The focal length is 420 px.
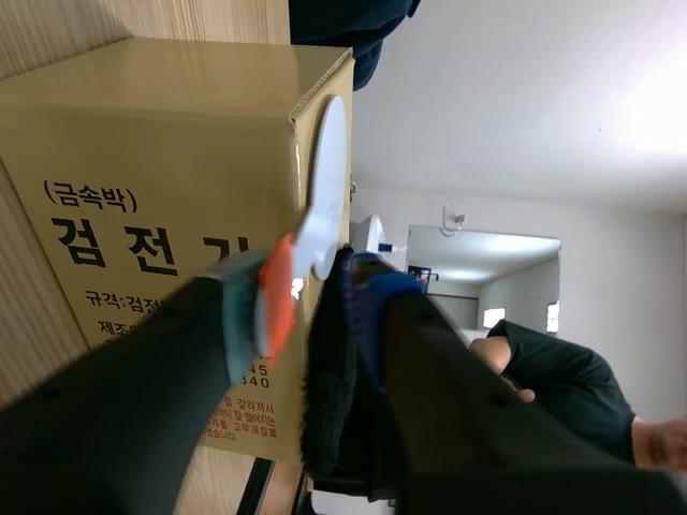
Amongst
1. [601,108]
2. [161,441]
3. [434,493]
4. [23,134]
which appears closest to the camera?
[434,493]

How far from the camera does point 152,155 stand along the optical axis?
0.398 ft

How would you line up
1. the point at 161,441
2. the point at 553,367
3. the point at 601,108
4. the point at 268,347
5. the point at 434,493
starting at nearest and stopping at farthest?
the point at 434,493 < the point at 161,441 < the point at 268,347 < the point at 553,367 < the point at 601,108

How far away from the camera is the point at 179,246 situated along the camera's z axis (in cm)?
13.9

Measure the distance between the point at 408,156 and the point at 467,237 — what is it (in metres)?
0.737

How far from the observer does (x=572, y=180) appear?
2.115m

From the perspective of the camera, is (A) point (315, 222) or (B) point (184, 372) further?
(A) point (315, 222)

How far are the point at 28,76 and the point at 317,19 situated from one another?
0.397 metres

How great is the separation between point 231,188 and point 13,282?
9.2 centimetres

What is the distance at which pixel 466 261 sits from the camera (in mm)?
2813

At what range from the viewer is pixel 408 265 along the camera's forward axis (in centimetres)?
283.8

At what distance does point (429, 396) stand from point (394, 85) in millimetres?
1627

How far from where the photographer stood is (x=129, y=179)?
128mm

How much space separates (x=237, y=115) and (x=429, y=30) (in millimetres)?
1329

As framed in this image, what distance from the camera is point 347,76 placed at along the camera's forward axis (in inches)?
6.82

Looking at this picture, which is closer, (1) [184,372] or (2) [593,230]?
(1) [184,372]

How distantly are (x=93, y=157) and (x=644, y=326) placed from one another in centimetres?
282.4

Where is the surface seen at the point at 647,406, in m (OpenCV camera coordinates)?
(1.638, 0.832, 2.280)

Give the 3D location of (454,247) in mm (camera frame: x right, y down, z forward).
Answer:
(670, -50, 2703)

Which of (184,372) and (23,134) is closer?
(184,372)

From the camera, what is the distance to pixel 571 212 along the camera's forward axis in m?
2.458

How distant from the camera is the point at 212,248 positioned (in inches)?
5.39

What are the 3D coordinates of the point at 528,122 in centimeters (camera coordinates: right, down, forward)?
(70.9, -52.6, 165.7)
